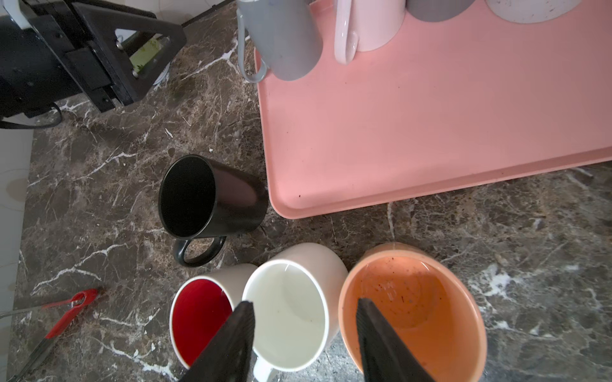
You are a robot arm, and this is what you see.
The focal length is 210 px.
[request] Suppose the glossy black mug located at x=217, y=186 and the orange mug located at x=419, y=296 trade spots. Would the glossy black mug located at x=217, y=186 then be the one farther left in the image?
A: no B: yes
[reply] A
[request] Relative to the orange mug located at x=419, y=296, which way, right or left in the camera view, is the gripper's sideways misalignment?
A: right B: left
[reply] B
